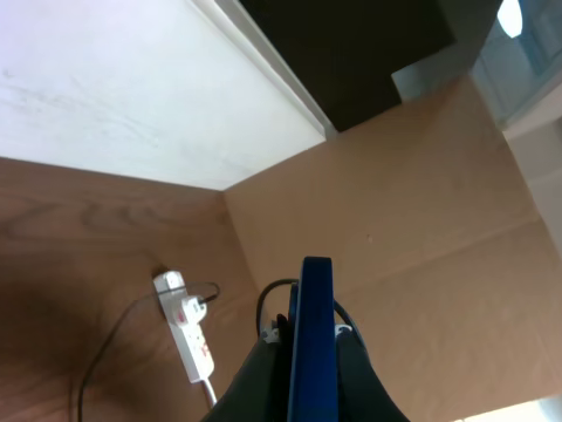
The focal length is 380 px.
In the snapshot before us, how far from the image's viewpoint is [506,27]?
9.252 ft

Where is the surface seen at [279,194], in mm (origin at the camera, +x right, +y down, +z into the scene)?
(-3, -48, 1086)

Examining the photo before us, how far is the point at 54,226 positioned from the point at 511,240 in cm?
93.0

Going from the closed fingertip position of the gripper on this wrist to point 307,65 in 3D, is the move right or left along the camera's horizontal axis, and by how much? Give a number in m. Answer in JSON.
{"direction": "right", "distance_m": 0.045}

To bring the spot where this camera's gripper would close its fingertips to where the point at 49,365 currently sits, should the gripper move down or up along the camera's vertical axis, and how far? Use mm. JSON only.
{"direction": "down", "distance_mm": 156}

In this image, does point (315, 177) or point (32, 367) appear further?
point (315, 177)

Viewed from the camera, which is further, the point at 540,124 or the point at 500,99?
the point at 500,99

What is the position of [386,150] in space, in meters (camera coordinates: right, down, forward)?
(0.278, -0.158, 0.978)

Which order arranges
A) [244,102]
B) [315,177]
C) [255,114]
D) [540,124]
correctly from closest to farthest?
[244,102] → [255,114] → [315,177] → [540,124]

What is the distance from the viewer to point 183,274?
820mm

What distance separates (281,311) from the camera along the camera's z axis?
1.112 metres

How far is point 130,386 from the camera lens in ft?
1.908

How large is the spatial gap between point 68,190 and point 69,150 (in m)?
0.070

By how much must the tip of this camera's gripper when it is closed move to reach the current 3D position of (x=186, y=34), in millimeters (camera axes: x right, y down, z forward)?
(-112, -232, 340)

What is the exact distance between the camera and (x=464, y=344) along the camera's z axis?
0.904m

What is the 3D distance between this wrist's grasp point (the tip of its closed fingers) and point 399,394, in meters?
1.006

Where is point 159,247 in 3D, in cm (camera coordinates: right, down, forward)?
(-24.3, 7.4, 78.8)

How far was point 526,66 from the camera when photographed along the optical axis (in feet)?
9.489

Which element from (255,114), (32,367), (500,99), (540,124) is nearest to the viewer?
(32,367)

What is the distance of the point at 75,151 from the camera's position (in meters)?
0.609

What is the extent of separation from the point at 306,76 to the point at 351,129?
28.3 centimetres

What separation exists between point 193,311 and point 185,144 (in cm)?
30.7

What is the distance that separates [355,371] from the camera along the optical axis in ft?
0.229

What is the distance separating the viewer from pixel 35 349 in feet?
1.575

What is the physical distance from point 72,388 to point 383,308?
2.342 feet

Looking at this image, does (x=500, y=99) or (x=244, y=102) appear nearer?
(x=244, y=102)

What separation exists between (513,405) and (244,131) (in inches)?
34.97
